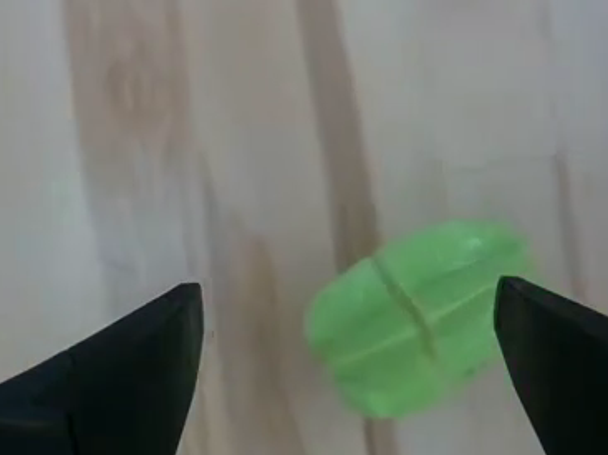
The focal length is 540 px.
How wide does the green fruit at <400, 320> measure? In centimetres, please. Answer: 4.7 centimetres wide.
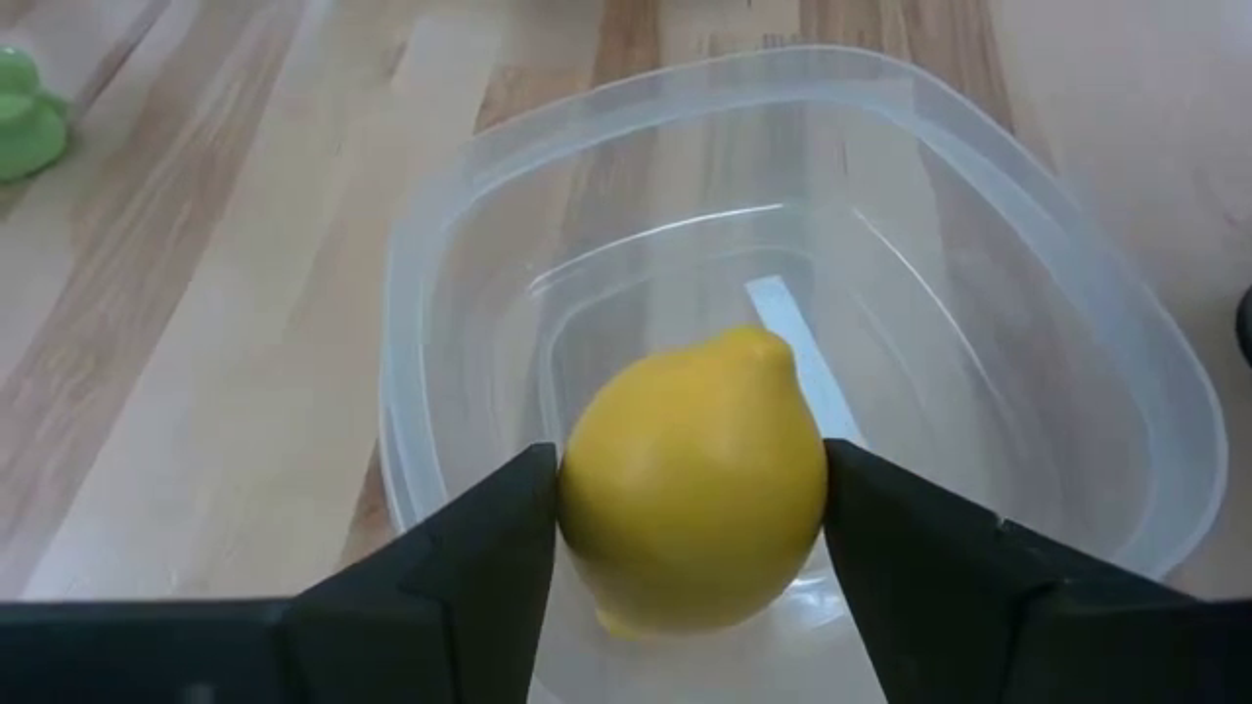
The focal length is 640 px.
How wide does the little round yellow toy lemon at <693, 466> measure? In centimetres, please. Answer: 4.2 centimetres wide.
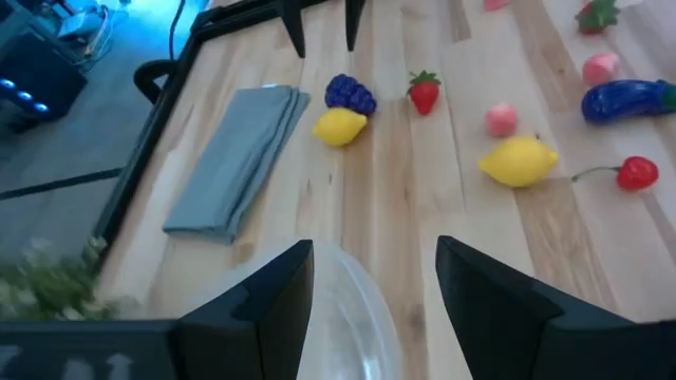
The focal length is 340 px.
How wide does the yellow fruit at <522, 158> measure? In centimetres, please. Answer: 4.5 centimetres wide.
